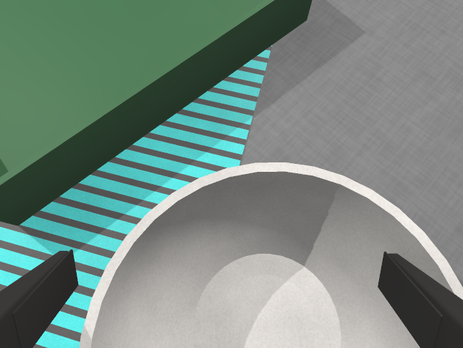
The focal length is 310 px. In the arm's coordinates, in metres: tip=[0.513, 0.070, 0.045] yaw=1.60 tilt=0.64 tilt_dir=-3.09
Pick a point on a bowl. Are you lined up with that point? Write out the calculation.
Bowl: pixel (260, 266)
Where the gripper would land if lowered vertically: (230, 271)
Offset right in the picture ≈ 0.012 m
Offset up in the picture ≈ 0.002 m
Picture right, in the arm's axes = (cos(yaw), sin(yaw)) = (cos(1.60), sin(1.60)) = (-0.029, 1.000)
Picture up, in the arm's axes = (-sin(yaw), cos(yaw)) = (-1.000, -0.029)
Move = offset right · picture right + offset up · picture up = 0.012 · (-0.029, 1.000) + 0.002 · (-1.000, -0.029) = (-0.002, 0.012) m
Goal = tip + move = (0.513, 0.070) + (-0.002, 0.012) = (0.511, 0.082) m
Length of the move = √((-0.002)² + 0.012²) = 0.012 m
Lined up (within 0.02 m)? 0.012 < 0.02, so yes
